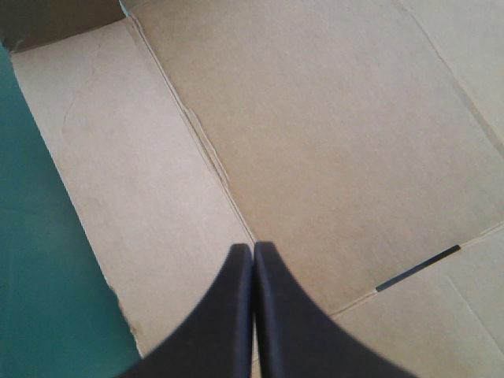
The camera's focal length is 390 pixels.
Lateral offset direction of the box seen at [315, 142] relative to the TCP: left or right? right
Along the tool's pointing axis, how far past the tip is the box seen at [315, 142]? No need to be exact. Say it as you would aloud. two hundred twenty millimetres
